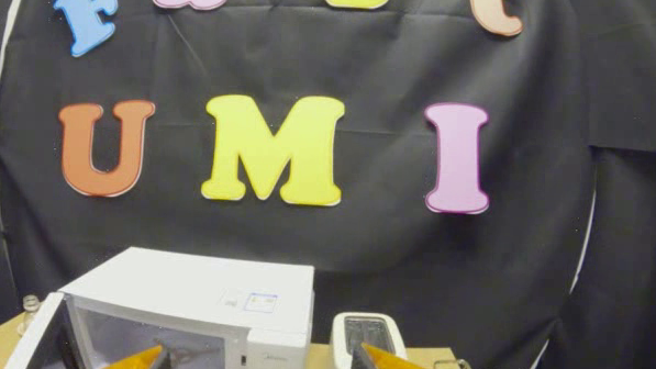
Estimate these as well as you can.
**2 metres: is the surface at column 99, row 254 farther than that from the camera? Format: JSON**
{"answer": false}

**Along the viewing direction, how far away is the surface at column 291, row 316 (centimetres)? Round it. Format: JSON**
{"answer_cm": 47}

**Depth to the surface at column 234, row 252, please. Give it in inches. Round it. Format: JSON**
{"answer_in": 34}

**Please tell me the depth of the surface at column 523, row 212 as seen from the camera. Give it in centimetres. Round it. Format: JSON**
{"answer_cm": 87}

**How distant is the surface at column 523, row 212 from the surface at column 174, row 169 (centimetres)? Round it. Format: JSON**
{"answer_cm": 95}

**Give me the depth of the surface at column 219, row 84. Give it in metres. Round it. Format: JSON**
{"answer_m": 0.86}

